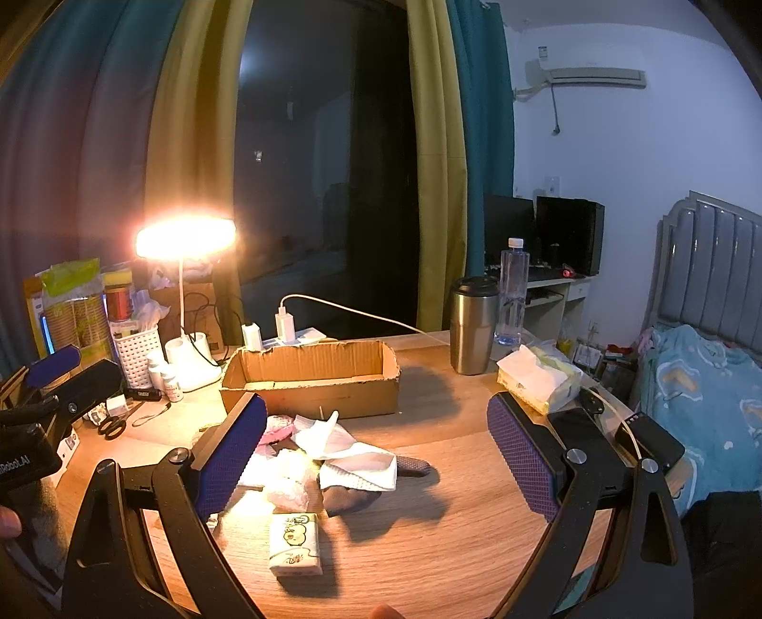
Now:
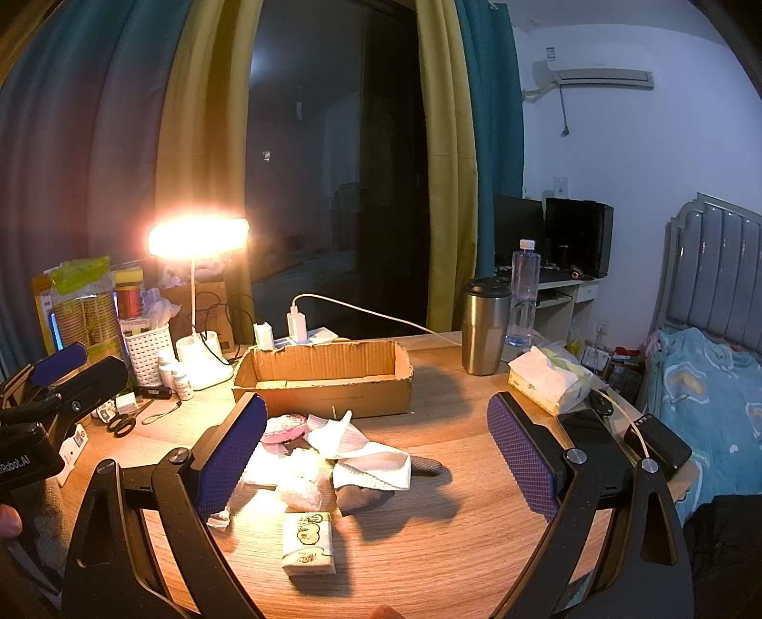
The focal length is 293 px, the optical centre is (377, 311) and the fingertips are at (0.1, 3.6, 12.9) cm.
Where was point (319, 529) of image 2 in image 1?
[306, 530]
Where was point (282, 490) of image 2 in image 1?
[269, 491]
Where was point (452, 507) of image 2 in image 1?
[440, 508]
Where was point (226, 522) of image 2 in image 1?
[214, 523]
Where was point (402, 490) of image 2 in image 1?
[388, 490]
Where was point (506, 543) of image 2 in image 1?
[494, 544]
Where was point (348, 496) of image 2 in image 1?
[335, 497]
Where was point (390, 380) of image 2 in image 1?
[378, 380]
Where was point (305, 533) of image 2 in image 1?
[291, 533]
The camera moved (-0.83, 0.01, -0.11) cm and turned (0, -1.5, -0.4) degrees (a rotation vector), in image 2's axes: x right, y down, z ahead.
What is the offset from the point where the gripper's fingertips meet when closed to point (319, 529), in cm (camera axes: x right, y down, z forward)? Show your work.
Match in image 1: (306, 530)
Lens distortion: too large to triangulate
Depth by eye ≈ 21.3 cm
Right of the camera ≈ -5.3 cm
Down from the camera ≈ 20.3 cm
Offset = (right, down, depth) - fingertips = (-5.3, 20.3, 21.3) - (0.1, 3.6, 12.9) = (-5.4, 16.7, 8.4) cm
Is that point where the fingertips would close? no
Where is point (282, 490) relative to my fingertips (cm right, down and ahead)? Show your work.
Match in image 1: (269, 491)
Lens distortion: too large to triangulate
Depth by eye ≈ 25.4 cm
Right of the camera ≈ -9.9 cm
Down from the camera ≈ 18.7 cm
Offset = (right, down, depth) - fingertips = (-9.9, 18.7, 25.4) - (0.1, 3.6, 12.9) = (-10.0, 15.1, 12.5) cm
Is that point where the fingertips would close? no
